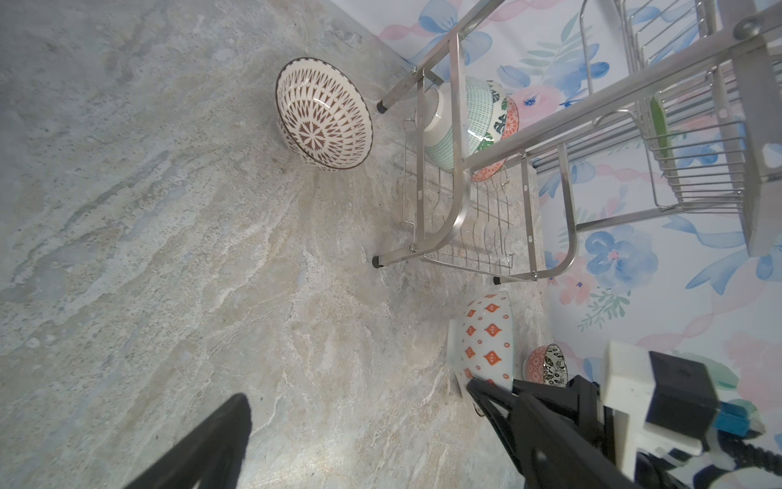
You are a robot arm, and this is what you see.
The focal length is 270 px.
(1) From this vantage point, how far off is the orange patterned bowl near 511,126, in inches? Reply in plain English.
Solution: That's 14.3 in.
